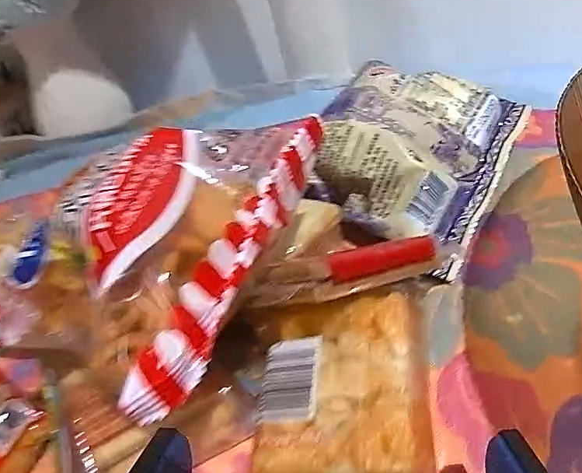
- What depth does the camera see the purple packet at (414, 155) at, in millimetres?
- 213 millimetres.
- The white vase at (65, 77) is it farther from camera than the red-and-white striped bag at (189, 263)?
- Yes.
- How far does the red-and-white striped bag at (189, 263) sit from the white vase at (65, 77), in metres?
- 0.35 metres.
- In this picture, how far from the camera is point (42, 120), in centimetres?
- 40 centimetres.
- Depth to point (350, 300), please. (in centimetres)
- 16 centimetres.
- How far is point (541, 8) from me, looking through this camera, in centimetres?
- 35 centimetres.
